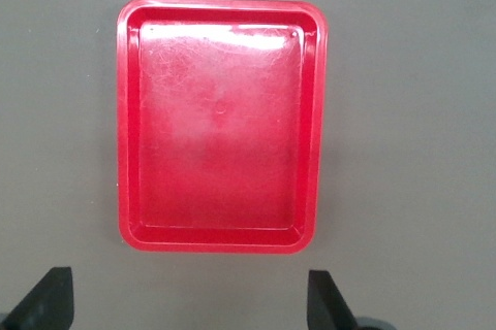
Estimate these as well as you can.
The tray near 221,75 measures 10.3 inches across.
